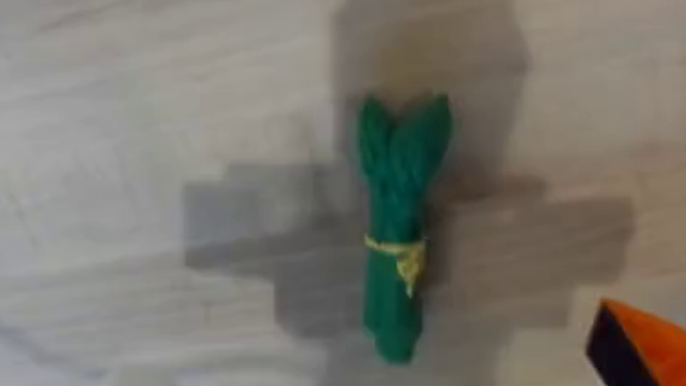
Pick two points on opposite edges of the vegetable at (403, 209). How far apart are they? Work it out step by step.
True size ≈ 10.1 cm
Edges: (403, 108), (403, 363)
Apparent size = 363 - 108 = 255 px
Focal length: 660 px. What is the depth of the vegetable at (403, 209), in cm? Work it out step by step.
Distance = focal length × true size / apparent size = 660 × 10.1 / 255 = 26.1 cm
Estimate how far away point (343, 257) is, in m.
0.28
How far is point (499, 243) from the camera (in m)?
0.28
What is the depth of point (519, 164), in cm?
26.4
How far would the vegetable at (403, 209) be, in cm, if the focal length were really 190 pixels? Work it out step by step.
Distance = focal length × true size / apparent size = 190 × 10.1 / 255 = 7.5 cm
